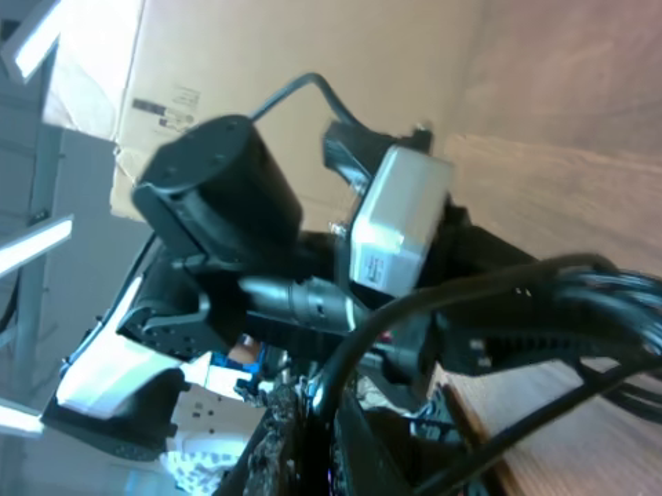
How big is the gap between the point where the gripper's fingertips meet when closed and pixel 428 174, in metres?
0.092

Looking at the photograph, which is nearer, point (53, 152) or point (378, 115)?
point (378, 115)

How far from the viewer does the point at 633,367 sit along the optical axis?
0.565 feet

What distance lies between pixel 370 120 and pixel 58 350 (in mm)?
3679

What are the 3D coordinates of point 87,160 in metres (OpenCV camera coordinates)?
(-1.828, -0.658, 3.322)

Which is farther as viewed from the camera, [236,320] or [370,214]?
[236,320]

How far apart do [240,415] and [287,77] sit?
680mm

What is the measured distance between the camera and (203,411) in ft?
1.547

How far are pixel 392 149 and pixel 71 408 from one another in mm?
397

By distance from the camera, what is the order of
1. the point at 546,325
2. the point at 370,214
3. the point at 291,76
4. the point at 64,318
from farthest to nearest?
1. the point at 64,318
2. the point at 291,76
3. the point at 546,325
4. the point at 370,214

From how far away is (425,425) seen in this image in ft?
1.966

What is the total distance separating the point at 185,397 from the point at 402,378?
0.355m

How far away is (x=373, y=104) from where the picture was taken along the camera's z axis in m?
0.943

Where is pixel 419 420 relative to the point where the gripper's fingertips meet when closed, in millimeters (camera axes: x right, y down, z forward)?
(118, 194, 496)

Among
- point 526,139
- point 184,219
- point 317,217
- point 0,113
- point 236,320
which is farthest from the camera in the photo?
point 0,113

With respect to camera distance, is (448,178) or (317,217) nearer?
(448,178)

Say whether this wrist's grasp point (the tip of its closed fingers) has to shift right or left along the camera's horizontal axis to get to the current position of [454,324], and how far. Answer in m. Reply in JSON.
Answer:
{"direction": "right", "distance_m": 0.051}

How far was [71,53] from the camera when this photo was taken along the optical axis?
85.6 cm

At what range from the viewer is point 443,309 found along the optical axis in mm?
186

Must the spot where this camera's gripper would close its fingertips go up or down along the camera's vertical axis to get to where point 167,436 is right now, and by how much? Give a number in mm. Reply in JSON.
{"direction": "down", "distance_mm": 154}

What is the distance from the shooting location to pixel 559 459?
408mm

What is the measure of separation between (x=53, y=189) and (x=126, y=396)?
11.625 feet

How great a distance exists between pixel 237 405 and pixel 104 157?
337.0 centimetres

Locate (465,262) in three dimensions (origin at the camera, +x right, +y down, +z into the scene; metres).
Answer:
(0.059, 0.006, 0.198)

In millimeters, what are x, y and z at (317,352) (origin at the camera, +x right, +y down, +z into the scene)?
(-8, 62, 267)

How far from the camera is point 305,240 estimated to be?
251mm

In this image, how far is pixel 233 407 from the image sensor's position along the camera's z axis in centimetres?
48.2
